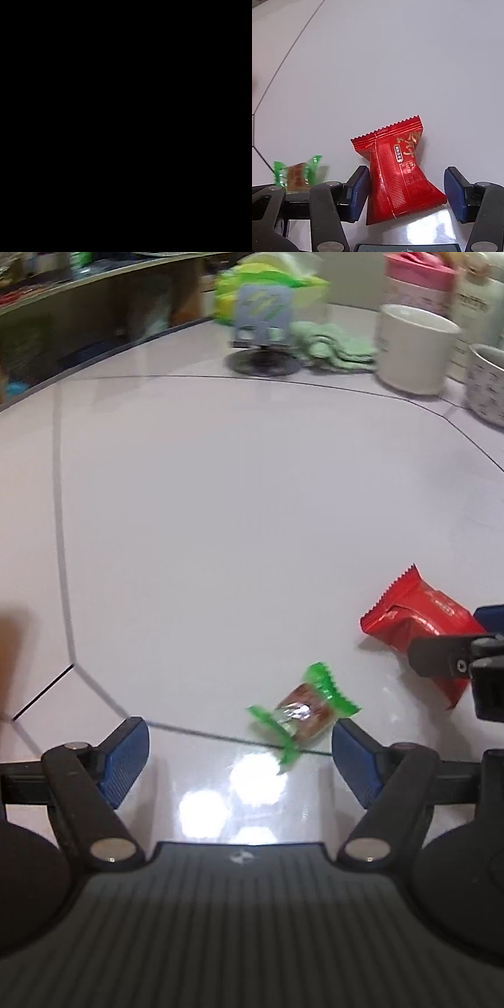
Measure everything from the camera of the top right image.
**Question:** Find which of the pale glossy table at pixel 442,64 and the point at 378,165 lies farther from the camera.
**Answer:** the pale glossy table at pixel 442,64

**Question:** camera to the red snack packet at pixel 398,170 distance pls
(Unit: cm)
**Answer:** 13.8 centimeters

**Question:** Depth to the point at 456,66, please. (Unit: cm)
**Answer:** 23.2 centimeters

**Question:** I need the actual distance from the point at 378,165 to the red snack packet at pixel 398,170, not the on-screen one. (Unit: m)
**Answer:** 0.011 meters

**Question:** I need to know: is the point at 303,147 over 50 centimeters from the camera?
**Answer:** no

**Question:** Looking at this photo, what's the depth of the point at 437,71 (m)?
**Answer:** 0.234 meters

